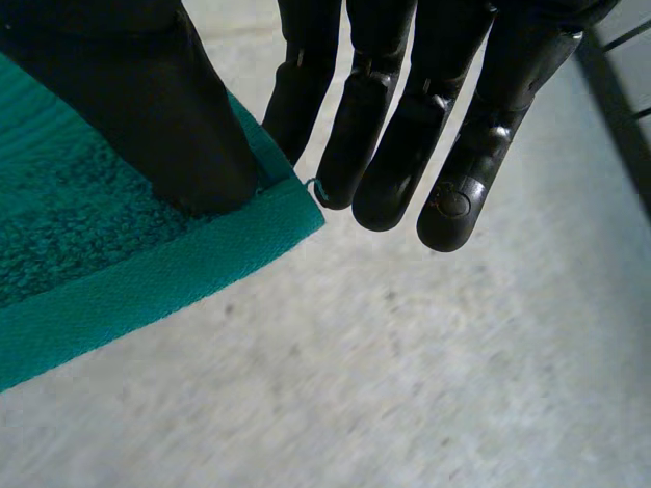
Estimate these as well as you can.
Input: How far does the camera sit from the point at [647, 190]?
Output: About 111.2 cm.
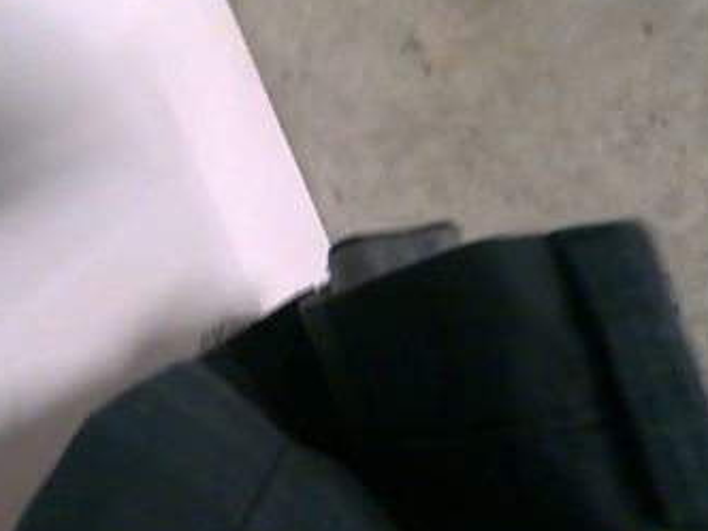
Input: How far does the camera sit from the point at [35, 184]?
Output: About 28.2 cm.
